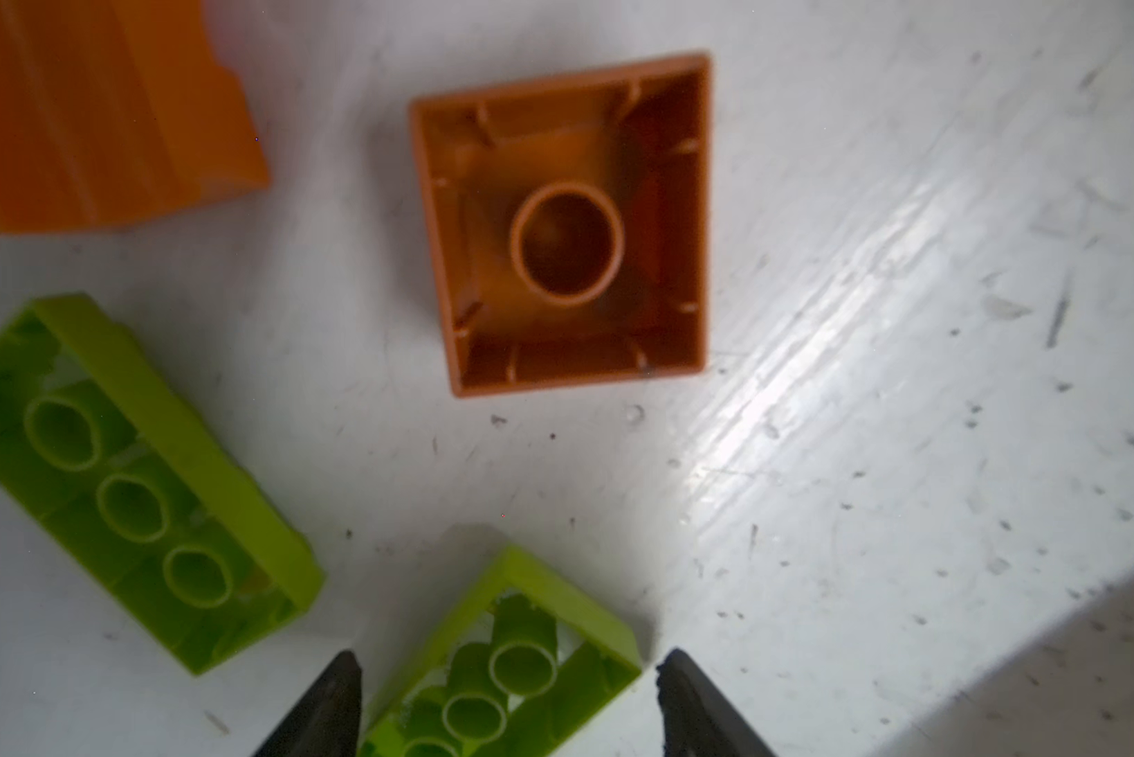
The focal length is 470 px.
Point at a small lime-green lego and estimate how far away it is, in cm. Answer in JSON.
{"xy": [61, 408], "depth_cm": 8.2}
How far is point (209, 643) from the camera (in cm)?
9.4
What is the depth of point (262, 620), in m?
0.089
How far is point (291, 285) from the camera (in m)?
0.080
